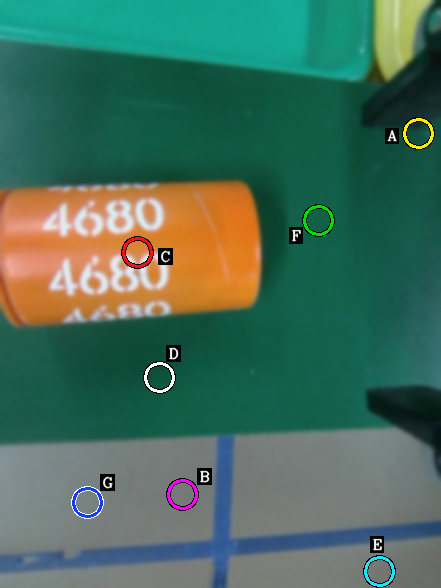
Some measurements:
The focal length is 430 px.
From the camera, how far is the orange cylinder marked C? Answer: That's 132 millimetres.
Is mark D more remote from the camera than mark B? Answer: No
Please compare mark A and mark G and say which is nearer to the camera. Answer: Mark A is closer to the camera.
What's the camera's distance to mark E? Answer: Looks like 268 millimetres.
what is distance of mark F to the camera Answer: 180 millimetres or so.
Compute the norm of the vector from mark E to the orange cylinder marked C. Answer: I get 265 millimetres.
